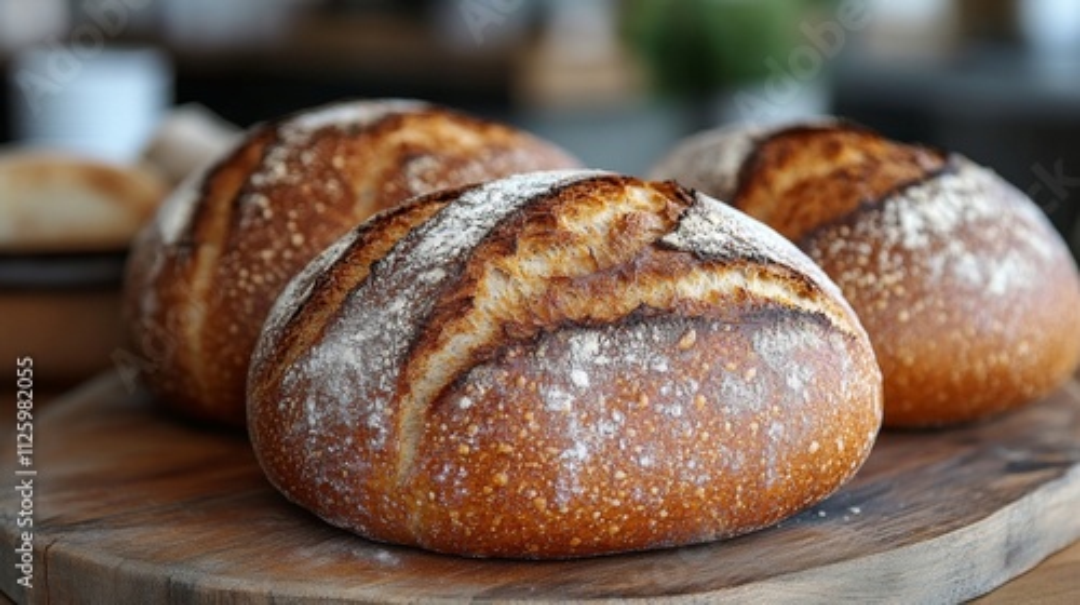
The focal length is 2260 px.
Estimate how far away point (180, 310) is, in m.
0.901
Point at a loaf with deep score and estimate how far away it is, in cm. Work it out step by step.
Pixel: (560, 374)
Edges: (249, 383), (875, 366)
Span in pixels = √((875 − 249)² + (383 − 366)²) = 626 px
Actual span ≈ 21.0 cm
Distance from the camera = focal length × actual span / span in pixels = 2260 × 21.0 / 626 = 75.8 cm
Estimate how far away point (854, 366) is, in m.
0.787
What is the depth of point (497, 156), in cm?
93.4
